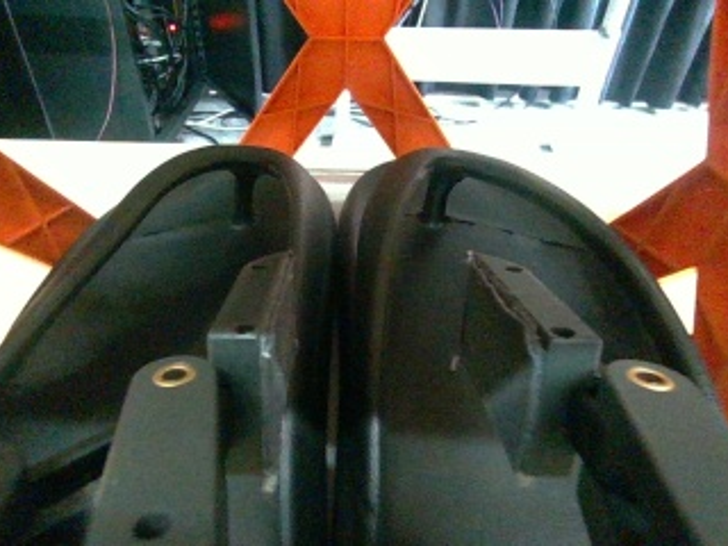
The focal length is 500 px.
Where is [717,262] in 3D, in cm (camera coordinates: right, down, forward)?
(10.7, -0.3, 15.7)

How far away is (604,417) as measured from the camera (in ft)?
0.238

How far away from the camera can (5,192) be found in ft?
0.556

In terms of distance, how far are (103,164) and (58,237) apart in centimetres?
13.9

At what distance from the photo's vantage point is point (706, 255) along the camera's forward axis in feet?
0.528

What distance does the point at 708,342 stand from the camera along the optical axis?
15.4cm

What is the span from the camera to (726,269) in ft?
0.504

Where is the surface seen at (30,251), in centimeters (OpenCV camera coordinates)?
(-12.9, -0.8, 18.2)

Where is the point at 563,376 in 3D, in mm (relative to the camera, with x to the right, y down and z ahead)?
(31, 16, 79)

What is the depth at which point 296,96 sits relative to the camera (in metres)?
0.286

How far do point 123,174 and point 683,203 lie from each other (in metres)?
0.299

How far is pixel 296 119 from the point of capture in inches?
11.37

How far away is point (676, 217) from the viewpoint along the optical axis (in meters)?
0.176

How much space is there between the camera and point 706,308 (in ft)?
0.513

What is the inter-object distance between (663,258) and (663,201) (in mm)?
20
